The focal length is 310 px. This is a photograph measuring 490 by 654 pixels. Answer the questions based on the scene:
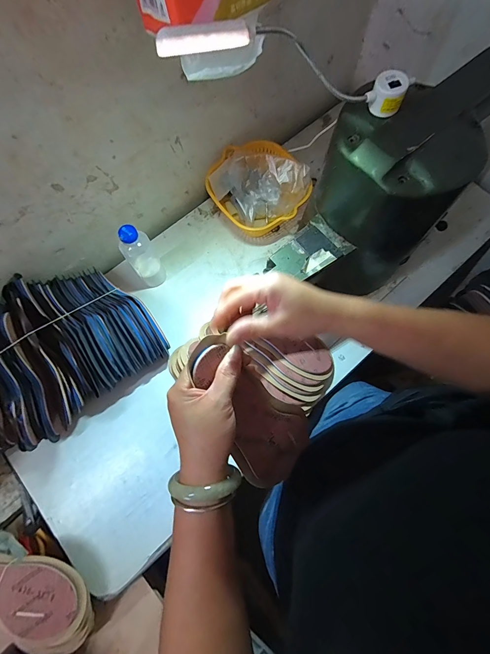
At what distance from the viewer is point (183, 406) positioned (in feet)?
0.948

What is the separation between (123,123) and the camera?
0.506 m

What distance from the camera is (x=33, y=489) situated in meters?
0.585

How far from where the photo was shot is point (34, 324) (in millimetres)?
530

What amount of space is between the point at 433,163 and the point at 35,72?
507 millimetres

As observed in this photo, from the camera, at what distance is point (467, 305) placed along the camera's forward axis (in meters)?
0.656

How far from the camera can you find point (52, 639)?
477 millimetres

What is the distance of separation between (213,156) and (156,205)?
16.7 centimetres

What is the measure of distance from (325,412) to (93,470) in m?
0.463

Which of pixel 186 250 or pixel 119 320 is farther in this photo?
pixel 186 250

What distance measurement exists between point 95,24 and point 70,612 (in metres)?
0.832

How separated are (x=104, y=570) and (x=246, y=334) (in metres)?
0.541

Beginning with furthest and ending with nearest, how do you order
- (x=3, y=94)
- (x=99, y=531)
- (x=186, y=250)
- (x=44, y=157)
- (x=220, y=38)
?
(x=186, y=250), (x=99, y=531), (x=44, y=157), (x=3, y=94), (x=220, y=38)

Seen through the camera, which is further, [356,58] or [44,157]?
[356,58]

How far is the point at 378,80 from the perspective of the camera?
1.236ft

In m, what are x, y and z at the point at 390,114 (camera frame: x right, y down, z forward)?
(0.186, -0.271, 0.395)

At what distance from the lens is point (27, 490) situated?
1.933ft

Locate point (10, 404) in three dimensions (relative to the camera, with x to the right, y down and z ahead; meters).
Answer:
(-0.398, 0.131, 0.525)

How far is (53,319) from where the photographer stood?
55.4 centimetres

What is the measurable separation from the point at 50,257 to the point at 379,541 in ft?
2.256

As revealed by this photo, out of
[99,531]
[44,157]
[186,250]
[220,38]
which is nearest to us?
[220,38]

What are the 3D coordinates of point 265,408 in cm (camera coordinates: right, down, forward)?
(2.4, 9.5, 36.1)

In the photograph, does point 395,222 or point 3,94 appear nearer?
point 3,94
